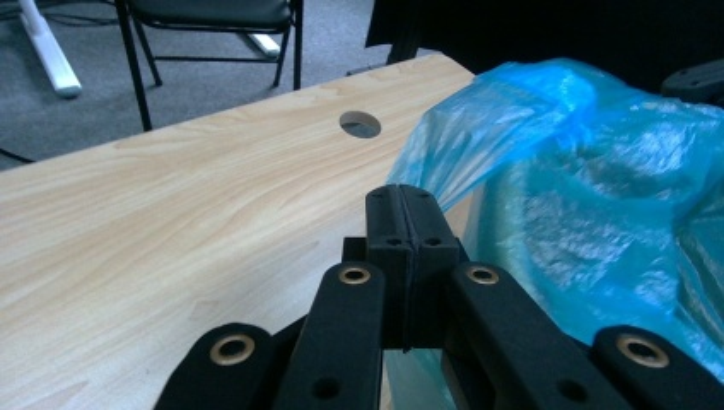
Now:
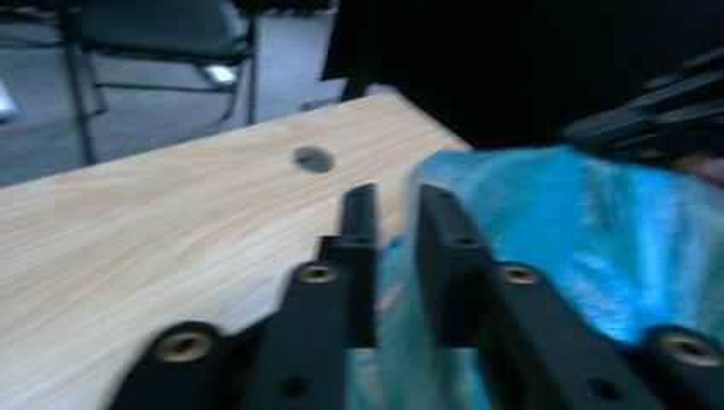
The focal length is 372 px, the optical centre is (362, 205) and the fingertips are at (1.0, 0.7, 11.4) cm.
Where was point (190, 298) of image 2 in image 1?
[242, 259]
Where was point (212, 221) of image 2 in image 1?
[261, 185]
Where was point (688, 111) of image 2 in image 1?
out of view
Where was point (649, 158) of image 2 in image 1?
out of view
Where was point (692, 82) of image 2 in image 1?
out of view
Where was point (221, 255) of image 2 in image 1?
[270, 218]
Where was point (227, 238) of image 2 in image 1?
[276, 202]
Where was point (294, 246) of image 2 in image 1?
[340, 212]
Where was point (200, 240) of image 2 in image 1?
[250, 203]
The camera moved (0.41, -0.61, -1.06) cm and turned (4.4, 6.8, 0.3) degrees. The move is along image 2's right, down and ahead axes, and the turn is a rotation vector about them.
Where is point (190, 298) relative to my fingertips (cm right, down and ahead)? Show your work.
Match in image 1: (242, 259)
Lens distortion: small
Without the rotation = (242, 259) rotated by (-4.4, -6.8, -0.3) degrees = (189, 293)
Disparity in y = 293 - 298 = -5 px, too small to triangulate
Depth ≈ 28.4 cm
Right of the camera = (x - centre x) * depth / focal length = (190 - 362) * 28.4 / 372 = -13.1 cm
Down from the camera = (y - centre y) * depth / focal length = (298 - 205) * 28.4 / 372 = 7.1 cm
From the fingertips = (right, down, depth) - fingertips = (-13.1, 7.1, 28.4) - (1.0, 0.7, 11.4) = (-14.1, 6.4, 17.0) cm
Would closing now pinch that exact spot? no
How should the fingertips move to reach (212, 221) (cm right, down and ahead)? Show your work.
Match in image 1: (261, 185)
Lens distortion: small
Without the rotation = (261, 185) rotated by (-4.4, -6.8, -0.3) degrees = (212, 214)
Disparity in y = 214 - 221 = -7 px, too small to triangulate
Depth ≈ 34.0 cm
Right of the camera = (x - centre x) * depth / focal length = (212 - 362) * 34.0 / 372 = -13.7 cm
Down from the camera = (y - centre y) * depth / focal length = (221 - 205) * 34.0 / 372 = 1.5 cm
From the fingertips = (right, down, depth) - fingertips = (-13.7, 1.5, 34.0) - (1.0, 0.7, 11.4) = (-14.7, 0.8, 22.6) cm
Would closing now pinch that exact spot? no
